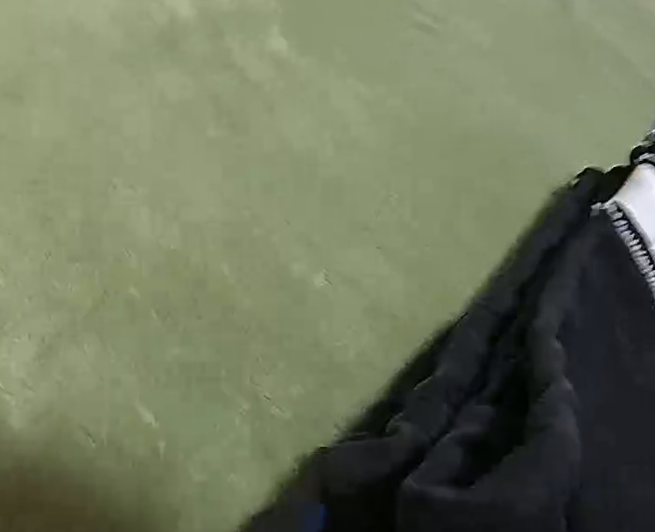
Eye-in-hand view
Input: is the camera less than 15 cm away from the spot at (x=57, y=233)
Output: Yes
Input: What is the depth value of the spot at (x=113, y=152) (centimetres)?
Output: 14.0
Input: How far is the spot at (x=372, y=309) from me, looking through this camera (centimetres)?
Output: 14.4
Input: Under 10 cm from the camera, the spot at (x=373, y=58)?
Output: No
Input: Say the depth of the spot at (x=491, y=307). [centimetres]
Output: 15.1
